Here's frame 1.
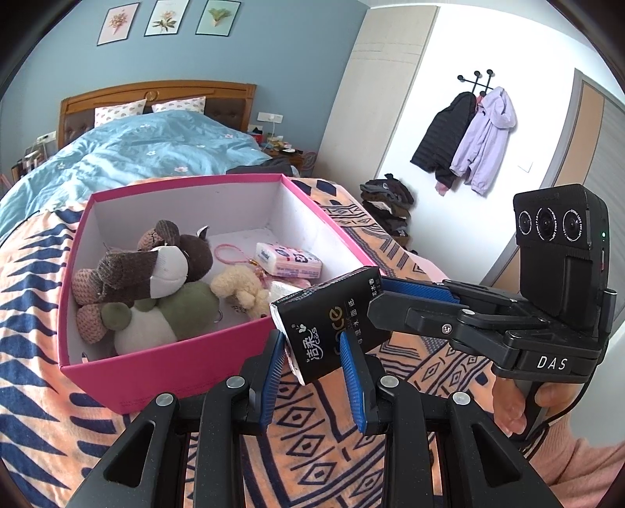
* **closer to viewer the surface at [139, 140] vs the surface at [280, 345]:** the surface at [280, 345]
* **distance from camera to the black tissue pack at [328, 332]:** 0.121m
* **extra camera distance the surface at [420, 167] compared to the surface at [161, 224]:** 1.234m
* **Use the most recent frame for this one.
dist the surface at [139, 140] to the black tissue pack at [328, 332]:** 1.499m
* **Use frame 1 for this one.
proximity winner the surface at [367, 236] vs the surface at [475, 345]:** the surface at [475, 345]
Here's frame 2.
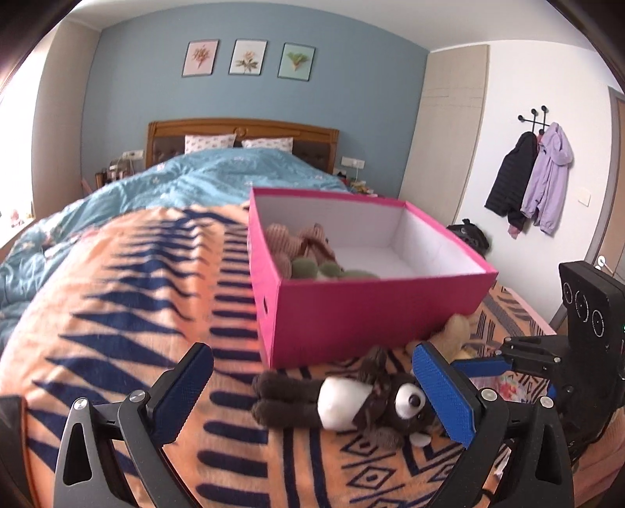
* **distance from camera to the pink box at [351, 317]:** 0.200m
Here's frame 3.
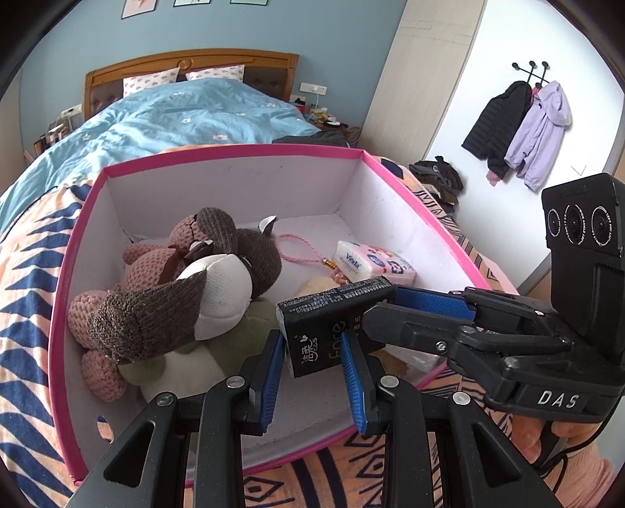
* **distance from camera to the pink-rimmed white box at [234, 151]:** 0.201m
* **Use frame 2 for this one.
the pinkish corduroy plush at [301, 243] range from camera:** 0.317m
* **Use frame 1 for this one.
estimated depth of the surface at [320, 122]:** 2.096m
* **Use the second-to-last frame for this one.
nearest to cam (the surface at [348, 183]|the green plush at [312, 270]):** the green plush at [312, 270]
